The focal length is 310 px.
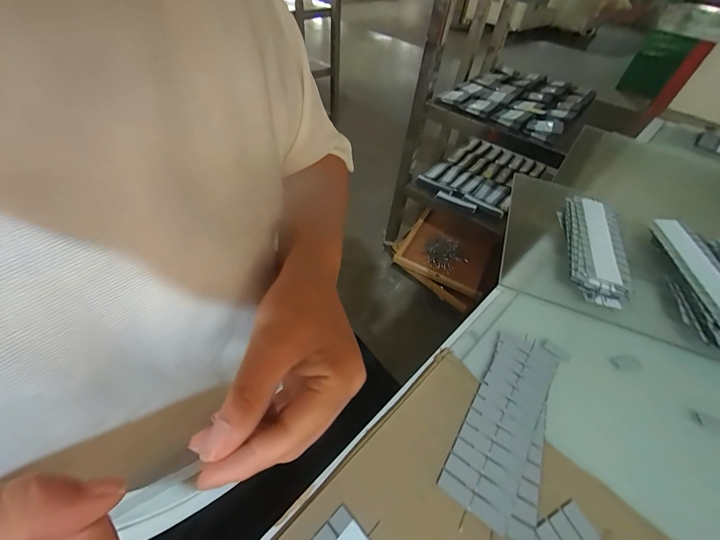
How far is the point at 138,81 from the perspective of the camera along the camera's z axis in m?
0.13

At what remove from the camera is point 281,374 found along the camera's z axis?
0.15m

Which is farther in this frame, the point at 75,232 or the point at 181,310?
the point at 181,310

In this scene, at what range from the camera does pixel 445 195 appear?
103.1 centimetres

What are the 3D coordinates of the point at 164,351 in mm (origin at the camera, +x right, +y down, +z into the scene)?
(-114, 48, 178)

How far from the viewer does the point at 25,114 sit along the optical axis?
11.7 cm

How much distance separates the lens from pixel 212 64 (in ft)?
0.52

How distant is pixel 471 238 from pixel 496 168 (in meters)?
0.36

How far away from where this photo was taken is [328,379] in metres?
0.15

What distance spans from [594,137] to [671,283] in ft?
1.32

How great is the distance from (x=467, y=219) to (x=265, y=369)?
0.95m

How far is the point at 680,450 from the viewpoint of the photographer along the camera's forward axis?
0.22 meters

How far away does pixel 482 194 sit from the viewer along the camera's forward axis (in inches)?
40.93

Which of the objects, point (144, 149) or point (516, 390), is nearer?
point (144, 149)

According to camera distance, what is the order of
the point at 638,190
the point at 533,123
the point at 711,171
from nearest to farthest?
the point at 711,171 → the point at 638,190 → the point at 533,123

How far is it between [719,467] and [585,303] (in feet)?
0.42

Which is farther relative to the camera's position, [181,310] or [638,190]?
[638,190]

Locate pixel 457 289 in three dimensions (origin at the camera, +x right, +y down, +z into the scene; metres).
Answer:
(0.331, 0.068, 1.042)

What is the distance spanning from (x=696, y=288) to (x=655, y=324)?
5.6 cm

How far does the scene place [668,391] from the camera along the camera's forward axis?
22.7 cm

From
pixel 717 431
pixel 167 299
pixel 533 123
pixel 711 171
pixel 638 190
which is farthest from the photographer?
pixel 533 123

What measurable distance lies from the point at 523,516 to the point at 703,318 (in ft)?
0.76

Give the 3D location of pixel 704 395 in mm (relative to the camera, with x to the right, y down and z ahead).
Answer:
(250, 91, 221)
